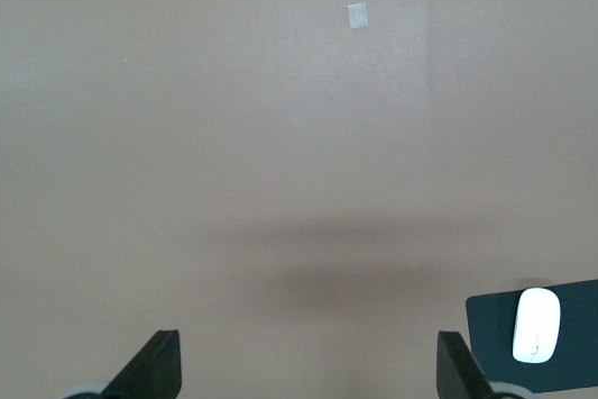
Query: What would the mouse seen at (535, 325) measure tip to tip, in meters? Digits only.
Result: 0.112
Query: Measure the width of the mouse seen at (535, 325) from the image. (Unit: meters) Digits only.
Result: 0.061
